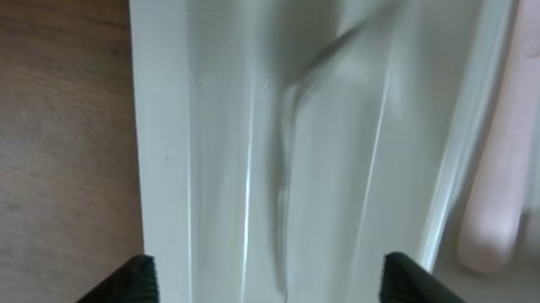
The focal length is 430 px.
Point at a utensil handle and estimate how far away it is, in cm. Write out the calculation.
Position in the image: (497, 196)
Endpoints: (482, 152), (528, 163)
Size in pixels = √((528 − 482)² + (163 − 152)²) = 47 px
Real size ≈ 1.9 cm
Depth = focal length × real size ÷ size in pixels = 430 × 1.9 ÷ 47 = 17.4 cm
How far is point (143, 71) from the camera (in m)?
0.12
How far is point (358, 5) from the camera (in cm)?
15.4
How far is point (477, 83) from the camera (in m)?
0.16
